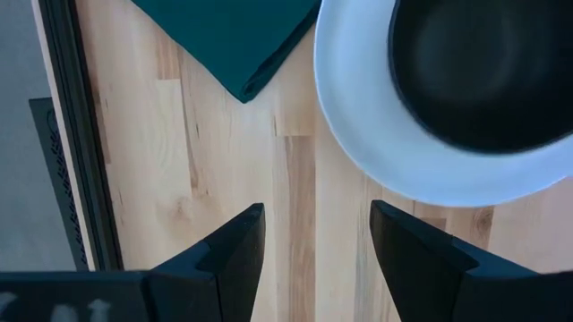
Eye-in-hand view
> Is the gap between the fingertips and the green napkin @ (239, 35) smaller than 0.35 m?
Yep
